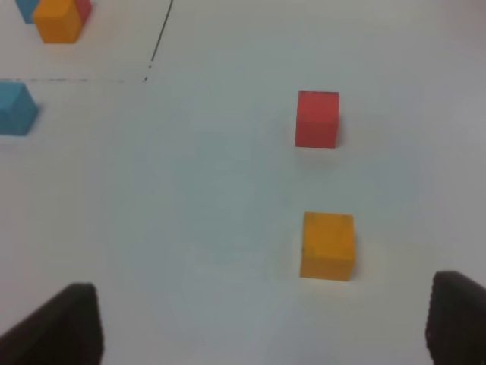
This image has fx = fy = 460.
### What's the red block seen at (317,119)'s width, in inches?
1.6 in.

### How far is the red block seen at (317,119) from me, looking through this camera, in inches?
17.3 in.

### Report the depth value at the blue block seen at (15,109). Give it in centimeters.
47.2 cm.

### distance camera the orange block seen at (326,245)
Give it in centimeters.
35.7 cm.

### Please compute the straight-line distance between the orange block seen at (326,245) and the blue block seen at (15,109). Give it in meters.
0.339 m.

